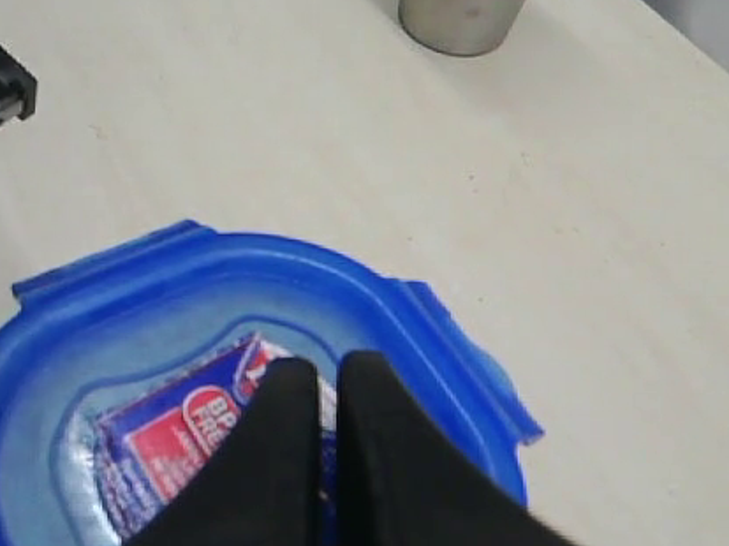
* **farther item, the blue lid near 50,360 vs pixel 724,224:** pixel 724,224
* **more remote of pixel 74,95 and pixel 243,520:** pixel 74,95
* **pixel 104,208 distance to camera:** 37.2cm
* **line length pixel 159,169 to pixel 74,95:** 6.2cm
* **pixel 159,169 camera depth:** 39.1cm
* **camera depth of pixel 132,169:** 38.8cm
